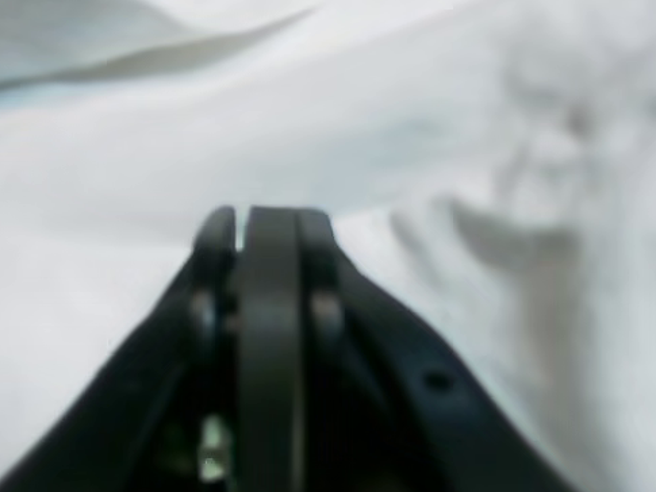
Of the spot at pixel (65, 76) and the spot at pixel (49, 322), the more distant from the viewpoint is the spot at pixel (65, 76).
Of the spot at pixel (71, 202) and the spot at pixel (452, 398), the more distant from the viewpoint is the spot at pixel (71, 202).
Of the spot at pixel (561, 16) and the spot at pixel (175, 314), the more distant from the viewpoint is the spot at pixel (561, 16).
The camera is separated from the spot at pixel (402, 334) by 0.090 m.
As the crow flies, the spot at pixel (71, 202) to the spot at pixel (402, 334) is 0.094 m.
